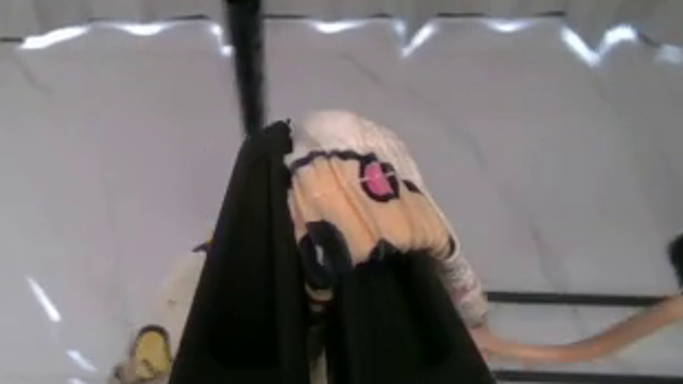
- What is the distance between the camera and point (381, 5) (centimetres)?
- 166.0 centimetres
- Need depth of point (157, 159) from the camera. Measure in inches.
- 57.5 inches
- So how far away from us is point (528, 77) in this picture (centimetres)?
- 163.9 centimetres
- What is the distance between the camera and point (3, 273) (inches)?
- 50.8 inches
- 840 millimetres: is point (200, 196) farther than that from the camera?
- yes
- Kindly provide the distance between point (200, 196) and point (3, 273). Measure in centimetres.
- 40.7 centimetres
